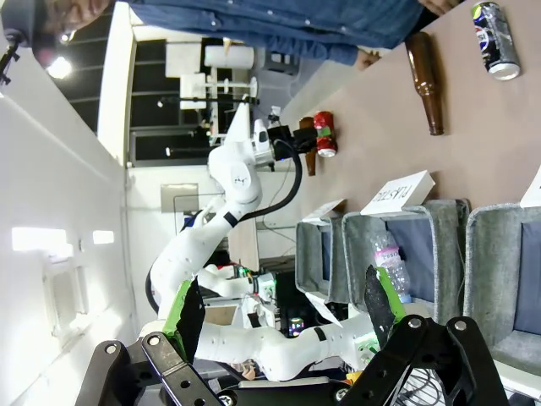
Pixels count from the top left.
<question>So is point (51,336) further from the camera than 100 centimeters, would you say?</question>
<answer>yes</answer>
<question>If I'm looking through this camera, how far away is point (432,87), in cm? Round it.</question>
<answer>It's 43 centimeters away.</answer>
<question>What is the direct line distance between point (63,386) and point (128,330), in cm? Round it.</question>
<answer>My estimate is 201 centimeters.</answer>
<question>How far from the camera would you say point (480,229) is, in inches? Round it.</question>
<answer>12 inches from the camera.</answer>
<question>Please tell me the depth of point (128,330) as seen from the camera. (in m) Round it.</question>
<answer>It's roughly 3.94 meters from the lens.</answer>
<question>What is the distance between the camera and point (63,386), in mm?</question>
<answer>1949 millimeters or so.</answer>
